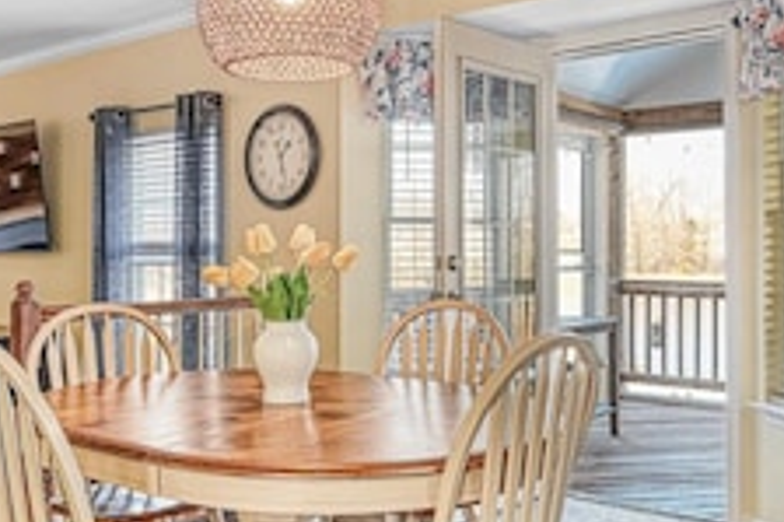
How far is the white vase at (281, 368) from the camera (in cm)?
240.2
